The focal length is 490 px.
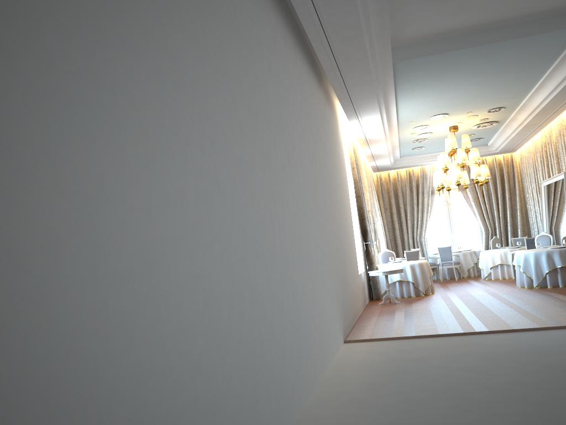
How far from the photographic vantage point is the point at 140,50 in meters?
2.30

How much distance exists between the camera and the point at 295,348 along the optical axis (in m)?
4.41

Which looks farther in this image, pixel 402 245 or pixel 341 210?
pixel 402 245

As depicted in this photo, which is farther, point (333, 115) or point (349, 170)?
point (349, 170)

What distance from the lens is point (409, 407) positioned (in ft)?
13.6

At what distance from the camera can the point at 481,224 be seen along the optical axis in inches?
678

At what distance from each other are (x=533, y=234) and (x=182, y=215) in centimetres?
1661

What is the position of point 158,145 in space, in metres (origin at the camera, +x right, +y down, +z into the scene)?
(-0.60, -0.32, 2.35)

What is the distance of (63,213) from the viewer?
5.35ft

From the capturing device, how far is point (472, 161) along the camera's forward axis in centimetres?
1289

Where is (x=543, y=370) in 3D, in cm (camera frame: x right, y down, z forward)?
(254, 154, 478)

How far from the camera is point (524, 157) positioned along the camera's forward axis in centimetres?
1651

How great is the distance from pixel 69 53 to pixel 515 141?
15.7 metres

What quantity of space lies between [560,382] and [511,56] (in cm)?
604

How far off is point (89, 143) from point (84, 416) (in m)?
0.95

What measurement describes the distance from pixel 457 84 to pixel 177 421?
9159 mm

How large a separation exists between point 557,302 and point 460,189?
9.58 metres

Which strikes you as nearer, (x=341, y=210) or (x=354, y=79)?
(x=354, y=79)

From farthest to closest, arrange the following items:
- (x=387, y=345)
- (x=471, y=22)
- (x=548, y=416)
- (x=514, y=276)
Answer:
(x=514, y=276)
(x=471, y=22)
(x=387, y=345)
(x=548, y=416)

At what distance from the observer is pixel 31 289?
1.45 m

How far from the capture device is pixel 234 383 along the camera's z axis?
289 cm

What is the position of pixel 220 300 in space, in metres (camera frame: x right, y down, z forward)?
(-0.36, 0.51, 2.86)

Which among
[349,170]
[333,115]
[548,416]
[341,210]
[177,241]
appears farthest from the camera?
[349,170]
